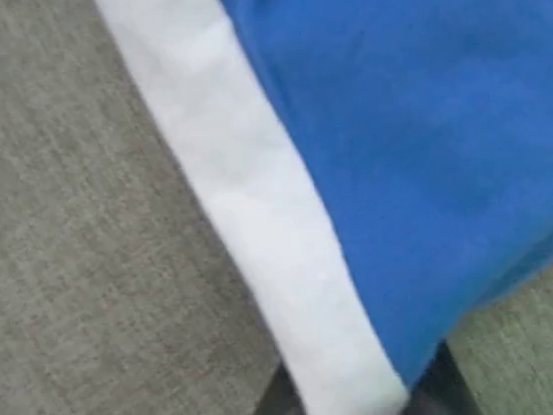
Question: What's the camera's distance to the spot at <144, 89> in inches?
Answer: ~3.6 inches

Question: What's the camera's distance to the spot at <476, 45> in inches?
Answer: ~3.3 inches

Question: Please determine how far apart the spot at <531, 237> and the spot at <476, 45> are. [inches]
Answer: ~1.4 inches

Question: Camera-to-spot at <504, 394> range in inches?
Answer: ~3.6 inches

